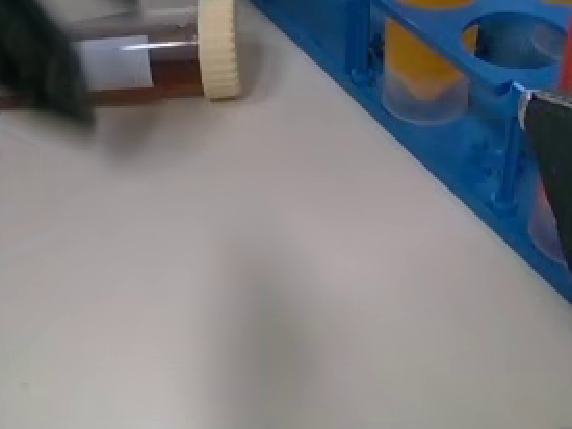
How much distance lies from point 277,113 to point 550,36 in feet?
0.281

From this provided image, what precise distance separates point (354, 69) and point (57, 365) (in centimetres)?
13.6

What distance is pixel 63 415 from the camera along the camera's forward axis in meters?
0.187

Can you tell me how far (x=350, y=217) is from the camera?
0.761 ft

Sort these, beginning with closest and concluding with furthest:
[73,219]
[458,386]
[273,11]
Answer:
[458,386] < [73,219] < [273,11]

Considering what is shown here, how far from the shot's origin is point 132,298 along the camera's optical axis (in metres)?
0.211

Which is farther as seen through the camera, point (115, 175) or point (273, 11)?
point (273, 11)

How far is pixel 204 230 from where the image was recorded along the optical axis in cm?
22.8

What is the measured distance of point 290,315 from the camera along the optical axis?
207 mm

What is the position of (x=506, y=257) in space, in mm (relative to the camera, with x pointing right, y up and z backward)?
(56, -10, -222)

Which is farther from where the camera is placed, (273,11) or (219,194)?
(273,11)

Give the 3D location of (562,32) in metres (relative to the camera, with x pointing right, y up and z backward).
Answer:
(0.073, 0.049, -0.223)

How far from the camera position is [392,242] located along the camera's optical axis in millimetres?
225

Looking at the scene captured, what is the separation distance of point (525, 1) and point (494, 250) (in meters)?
0.070

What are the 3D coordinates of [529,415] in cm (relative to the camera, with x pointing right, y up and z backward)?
(5.1, -4.2, -18.7)

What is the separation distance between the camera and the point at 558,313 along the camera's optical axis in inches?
8.21

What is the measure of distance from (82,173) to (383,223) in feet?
0.296

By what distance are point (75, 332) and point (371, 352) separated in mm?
71

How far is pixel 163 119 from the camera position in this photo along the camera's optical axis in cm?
26.4

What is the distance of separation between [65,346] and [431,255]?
9.6 centimetres

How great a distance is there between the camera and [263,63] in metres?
0.286

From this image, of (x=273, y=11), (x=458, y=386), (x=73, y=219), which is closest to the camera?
(x=458, y=386)

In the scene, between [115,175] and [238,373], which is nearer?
[238,373]
